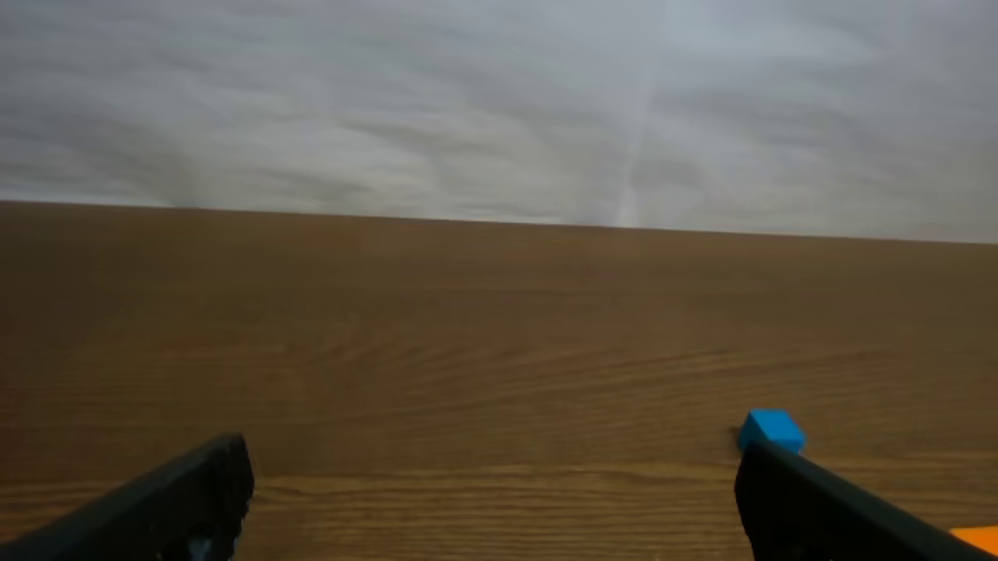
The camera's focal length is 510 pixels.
Relative to the end effector, the small blue cube falls on the right.
Counting only the direction the gripper points, the small blue cube is ahead of the jaw tips by 0.194 m.
